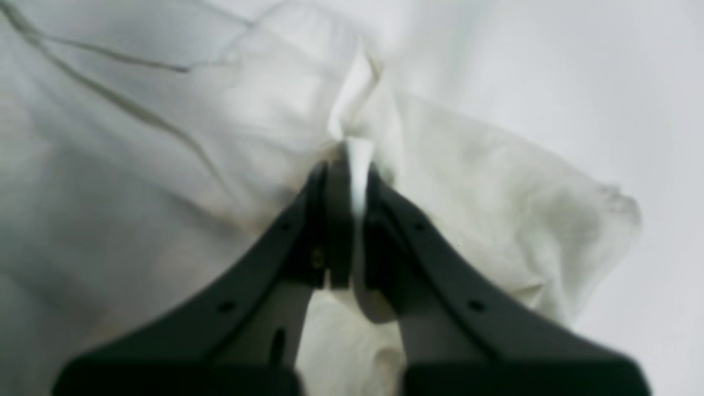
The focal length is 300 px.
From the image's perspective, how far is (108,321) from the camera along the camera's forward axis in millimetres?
162

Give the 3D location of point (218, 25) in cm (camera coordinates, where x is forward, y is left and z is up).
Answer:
(17.3, 7.7, 10.0)

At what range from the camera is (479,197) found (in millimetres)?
184

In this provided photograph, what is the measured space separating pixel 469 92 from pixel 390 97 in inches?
2.11

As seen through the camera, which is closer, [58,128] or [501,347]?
[501,347]

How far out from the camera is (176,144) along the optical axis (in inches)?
6.44

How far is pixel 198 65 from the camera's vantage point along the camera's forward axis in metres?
0.171

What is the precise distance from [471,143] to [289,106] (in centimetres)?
11.1

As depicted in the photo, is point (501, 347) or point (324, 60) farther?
point (324, 60)

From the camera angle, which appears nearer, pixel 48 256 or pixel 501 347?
pixel 501 347

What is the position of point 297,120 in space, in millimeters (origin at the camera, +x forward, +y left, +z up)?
(170, 31, 44)

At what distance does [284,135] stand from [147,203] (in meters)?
0.083

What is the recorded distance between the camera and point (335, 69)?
0.577ft

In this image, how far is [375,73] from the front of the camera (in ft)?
0.595

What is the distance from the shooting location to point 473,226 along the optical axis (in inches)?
7.23

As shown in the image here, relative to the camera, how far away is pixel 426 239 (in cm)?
7.9

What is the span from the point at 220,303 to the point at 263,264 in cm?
1.3

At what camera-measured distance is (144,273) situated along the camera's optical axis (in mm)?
163

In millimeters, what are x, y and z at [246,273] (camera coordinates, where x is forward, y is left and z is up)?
(67, 24, -17)

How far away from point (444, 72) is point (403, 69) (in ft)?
0.089
